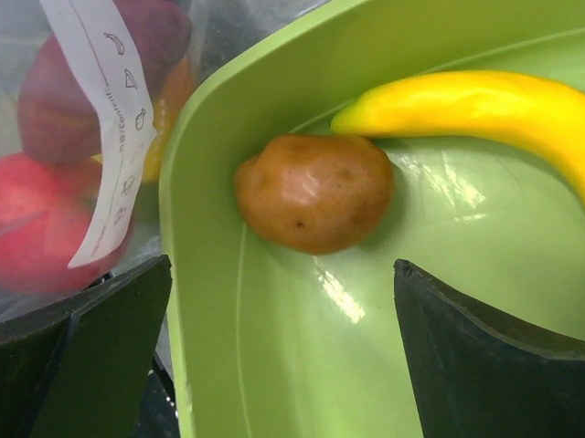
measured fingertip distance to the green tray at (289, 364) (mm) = 129
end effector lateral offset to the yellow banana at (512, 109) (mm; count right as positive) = 104
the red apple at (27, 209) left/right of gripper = left
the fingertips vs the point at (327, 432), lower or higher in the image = higher
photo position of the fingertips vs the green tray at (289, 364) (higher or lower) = higher
